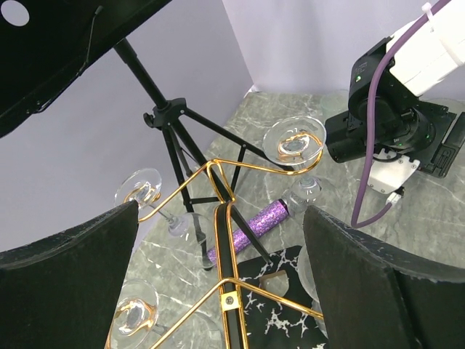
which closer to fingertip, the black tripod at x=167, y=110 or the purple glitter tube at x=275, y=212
black tripod
